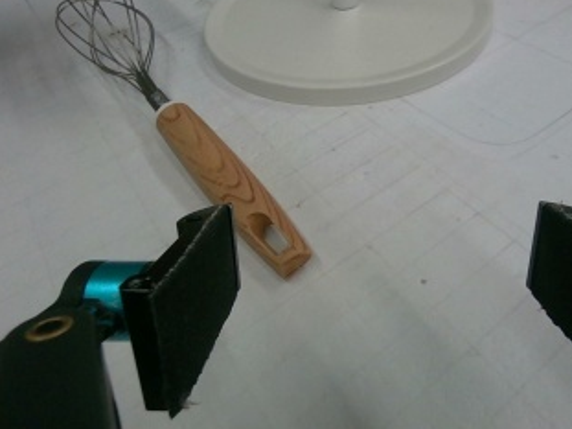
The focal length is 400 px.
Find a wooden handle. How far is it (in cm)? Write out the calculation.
Location: (228, 185)
Edges: (214, 202), (249, 171)
Apparent size = √((249 - 214)² + (202 - 171)²) = 47 px
Physical size ≈ 2.0 cm
Distance from the camera = focal length × physical size / apparent size = 400 × 2.0 / 47 = 17.0 cm
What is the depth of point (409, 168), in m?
0.199
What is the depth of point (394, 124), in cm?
22.2
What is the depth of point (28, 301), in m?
0.169
